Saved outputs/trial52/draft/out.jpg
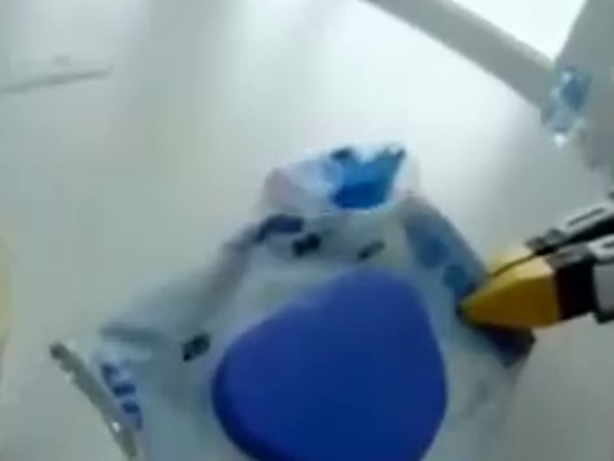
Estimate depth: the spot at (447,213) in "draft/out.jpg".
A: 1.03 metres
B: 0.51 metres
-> B
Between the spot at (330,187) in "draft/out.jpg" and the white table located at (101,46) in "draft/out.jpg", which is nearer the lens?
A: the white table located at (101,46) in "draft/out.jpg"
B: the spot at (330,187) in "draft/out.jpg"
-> B
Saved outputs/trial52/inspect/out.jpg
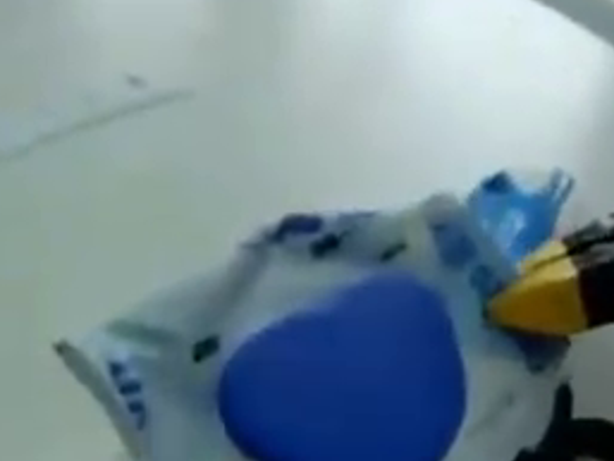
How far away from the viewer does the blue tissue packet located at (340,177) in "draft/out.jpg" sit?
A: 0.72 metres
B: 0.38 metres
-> B
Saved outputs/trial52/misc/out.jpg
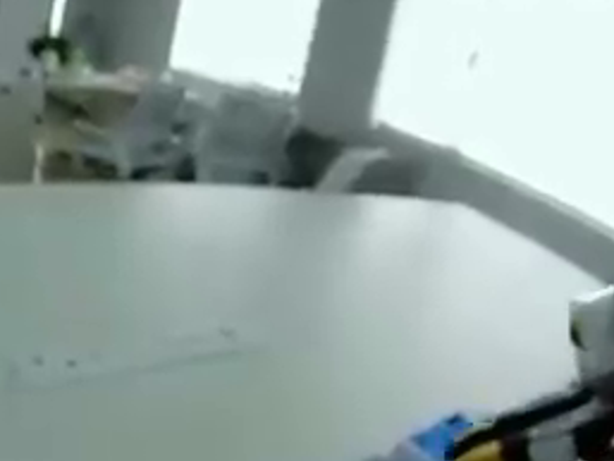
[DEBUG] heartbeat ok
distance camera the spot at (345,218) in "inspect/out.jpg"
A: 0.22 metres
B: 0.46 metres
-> A
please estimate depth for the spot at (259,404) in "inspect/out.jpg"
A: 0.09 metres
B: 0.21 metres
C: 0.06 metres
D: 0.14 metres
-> D
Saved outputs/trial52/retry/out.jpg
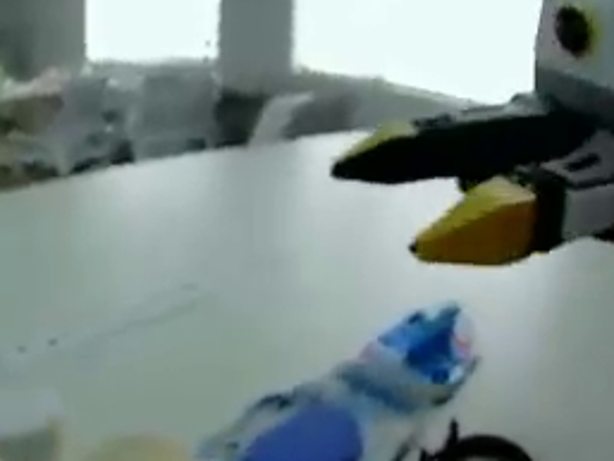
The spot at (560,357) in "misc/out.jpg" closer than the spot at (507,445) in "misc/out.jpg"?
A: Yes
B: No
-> B
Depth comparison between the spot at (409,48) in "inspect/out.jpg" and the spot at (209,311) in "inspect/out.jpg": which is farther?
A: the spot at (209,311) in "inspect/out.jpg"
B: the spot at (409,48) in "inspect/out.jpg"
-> B
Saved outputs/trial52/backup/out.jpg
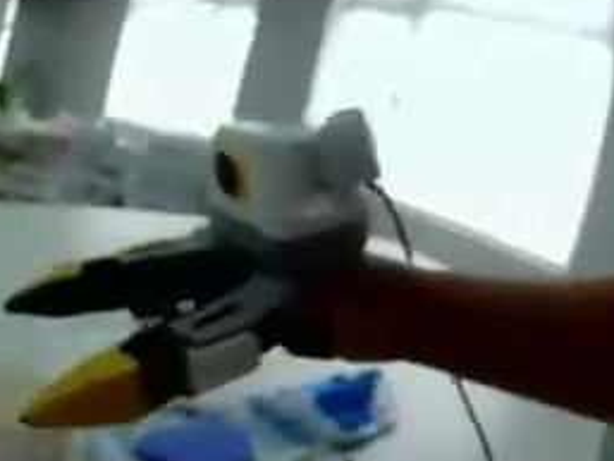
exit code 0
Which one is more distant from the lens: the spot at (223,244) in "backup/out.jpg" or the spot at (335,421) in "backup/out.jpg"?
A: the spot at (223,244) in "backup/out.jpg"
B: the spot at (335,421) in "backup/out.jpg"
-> B
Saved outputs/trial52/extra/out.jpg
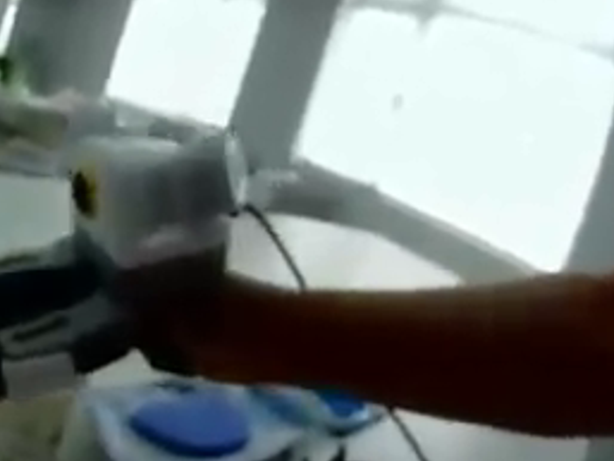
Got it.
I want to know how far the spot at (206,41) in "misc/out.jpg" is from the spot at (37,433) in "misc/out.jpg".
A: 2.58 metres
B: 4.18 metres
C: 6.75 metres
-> B
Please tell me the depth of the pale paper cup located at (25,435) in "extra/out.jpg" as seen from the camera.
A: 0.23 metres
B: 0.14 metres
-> A
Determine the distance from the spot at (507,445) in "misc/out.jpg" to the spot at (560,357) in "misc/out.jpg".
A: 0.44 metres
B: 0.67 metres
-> B
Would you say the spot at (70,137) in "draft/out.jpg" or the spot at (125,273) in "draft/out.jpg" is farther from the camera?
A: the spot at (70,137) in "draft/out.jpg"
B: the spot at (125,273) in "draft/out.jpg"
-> A
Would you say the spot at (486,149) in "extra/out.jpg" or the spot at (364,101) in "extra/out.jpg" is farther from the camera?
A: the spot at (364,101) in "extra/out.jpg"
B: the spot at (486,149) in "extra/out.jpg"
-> A
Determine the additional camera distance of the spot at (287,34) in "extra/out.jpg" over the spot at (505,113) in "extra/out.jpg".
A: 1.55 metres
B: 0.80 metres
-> B
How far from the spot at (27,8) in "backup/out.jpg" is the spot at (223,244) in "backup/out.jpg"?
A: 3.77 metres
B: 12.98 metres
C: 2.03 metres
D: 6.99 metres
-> D
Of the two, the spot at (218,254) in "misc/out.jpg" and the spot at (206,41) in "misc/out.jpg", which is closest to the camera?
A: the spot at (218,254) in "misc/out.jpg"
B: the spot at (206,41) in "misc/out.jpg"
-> A
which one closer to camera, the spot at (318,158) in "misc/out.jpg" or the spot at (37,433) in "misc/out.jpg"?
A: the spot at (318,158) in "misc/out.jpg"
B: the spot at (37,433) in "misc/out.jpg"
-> B
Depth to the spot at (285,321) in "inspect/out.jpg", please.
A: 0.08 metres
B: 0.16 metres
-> B
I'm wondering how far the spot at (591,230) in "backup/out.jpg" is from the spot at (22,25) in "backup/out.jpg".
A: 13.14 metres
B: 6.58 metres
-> B
